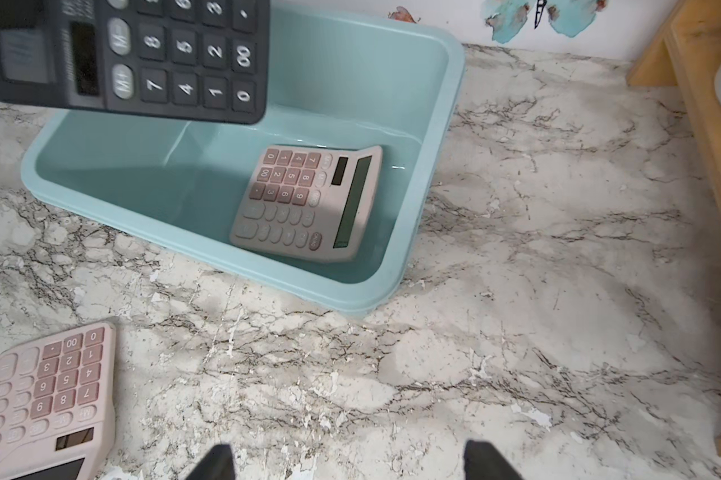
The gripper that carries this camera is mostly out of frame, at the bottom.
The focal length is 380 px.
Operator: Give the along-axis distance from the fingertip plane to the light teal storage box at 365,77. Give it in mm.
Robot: 302 mm more.
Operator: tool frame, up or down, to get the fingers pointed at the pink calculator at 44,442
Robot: For pointing at the pink calculator at 44,442, the required vertical shift in the tool frame is down.
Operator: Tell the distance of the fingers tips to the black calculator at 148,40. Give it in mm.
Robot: It's 207 mm.
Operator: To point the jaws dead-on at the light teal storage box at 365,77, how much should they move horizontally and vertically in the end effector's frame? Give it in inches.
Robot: The in-plane displacement from the gripper axis to the light teal storage box at 365,77 amounts to 0.8 in right and 2.7 in up.
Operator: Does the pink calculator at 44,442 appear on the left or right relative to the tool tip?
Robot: It's left for the pink calculator at 44,442.
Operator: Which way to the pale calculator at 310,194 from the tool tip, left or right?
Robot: The pale calculator at 310,194? left.
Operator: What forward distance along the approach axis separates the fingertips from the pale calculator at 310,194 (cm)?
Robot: About 30.1 cm along the axis.
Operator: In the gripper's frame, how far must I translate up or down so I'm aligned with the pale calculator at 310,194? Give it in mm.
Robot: For the arm to point straight at the pale calculator at 310,194, its up/down shift in the gripper's frame is 31 mm down.
